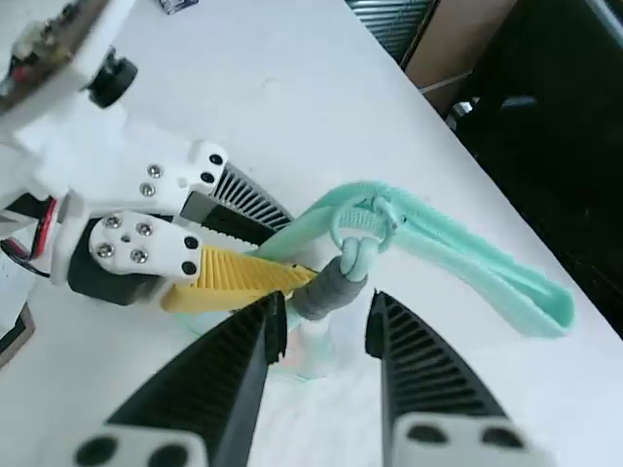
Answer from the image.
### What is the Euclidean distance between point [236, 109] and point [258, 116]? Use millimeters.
Around 23 mm, point to point.

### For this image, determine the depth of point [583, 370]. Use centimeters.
Depth: 45.5 cm.

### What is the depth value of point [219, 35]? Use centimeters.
Depth: 47.1 cm.

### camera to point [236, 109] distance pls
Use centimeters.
It's roughly 43.6 cm from the lens.

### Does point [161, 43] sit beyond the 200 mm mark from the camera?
yep

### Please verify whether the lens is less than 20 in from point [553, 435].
yep

